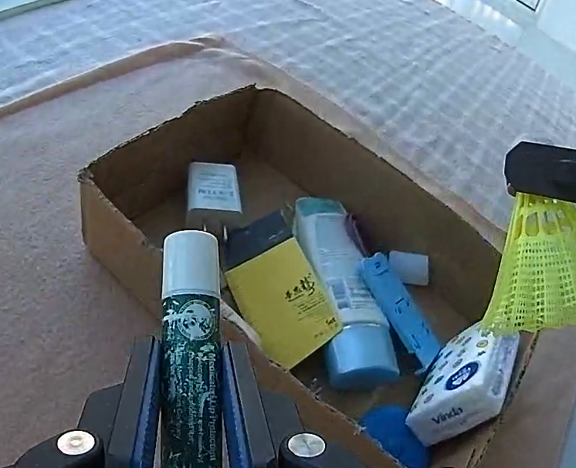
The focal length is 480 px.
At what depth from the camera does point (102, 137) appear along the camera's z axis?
0.354 meters

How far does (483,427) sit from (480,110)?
494 millimetres

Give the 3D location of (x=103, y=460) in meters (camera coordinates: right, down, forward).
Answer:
(-0.031, 0.040, 0.072)

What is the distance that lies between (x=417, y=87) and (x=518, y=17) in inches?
36.45

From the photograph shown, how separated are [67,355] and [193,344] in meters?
0.163

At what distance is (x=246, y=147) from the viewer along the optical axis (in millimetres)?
376

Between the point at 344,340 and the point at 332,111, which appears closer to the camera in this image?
the point at 344,340

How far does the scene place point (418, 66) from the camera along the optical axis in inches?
25.02

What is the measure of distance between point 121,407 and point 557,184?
0.533 ft

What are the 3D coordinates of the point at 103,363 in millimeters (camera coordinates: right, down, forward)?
(-99, 72, 239)

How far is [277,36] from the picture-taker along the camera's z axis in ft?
1.859

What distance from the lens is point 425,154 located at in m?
0.478

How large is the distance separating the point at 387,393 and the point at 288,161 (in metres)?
0.187

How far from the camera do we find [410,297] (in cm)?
30.0

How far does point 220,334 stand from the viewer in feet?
0.389

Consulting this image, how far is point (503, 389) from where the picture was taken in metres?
0.224

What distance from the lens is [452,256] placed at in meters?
0.321

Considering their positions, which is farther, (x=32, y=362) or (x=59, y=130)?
(x=59, y=130)

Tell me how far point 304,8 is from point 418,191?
47.1cm

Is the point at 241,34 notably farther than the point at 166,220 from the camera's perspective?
Yes

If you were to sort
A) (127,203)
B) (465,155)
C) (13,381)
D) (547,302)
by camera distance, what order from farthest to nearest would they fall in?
(465,155) → (127,203) → (13,381) → (547,302)

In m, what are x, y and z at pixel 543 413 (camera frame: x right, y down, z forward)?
(0.200, 0.133, 0.307)

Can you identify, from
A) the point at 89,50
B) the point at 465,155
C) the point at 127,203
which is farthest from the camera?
the point at 465,155
